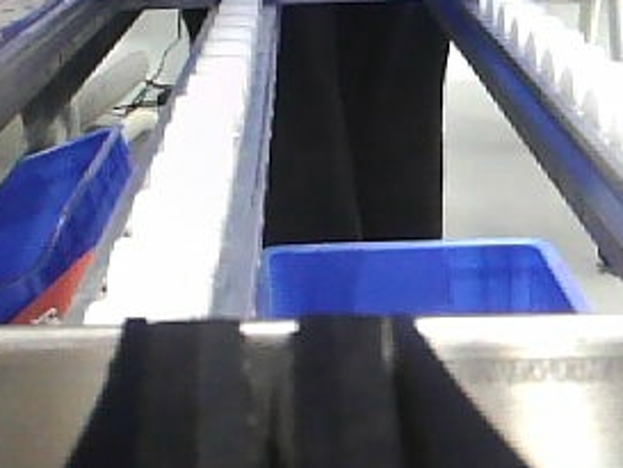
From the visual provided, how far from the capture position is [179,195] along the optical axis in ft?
1.065

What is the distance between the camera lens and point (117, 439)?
0.093 metres

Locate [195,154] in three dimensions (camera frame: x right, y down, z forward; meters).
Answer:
(-0.037, -0.025, 0.356)

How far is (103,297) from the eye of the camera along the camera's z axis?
0.858ft

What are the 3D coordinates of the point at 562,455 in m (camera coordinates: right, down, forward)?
(0.041, 0.036, 0.195)

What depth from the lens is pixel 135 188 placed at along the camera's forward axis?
331 millimetres

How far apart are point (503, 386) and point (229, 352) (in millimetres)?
104

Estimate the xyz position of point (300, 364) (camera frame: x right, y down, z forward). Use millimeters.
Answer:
(-1, 11, 102)

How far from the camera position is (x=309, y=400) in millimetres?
98

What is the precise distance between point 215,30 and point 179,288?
0.316 meters

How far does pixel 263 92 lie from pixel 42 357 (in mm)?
266

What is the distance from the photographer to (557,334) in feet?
0.644

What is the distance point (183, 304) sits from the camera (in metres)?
0.263

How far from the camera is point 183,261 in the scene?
286 millimetres

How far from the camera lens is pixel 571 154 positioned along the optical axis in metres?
0.430
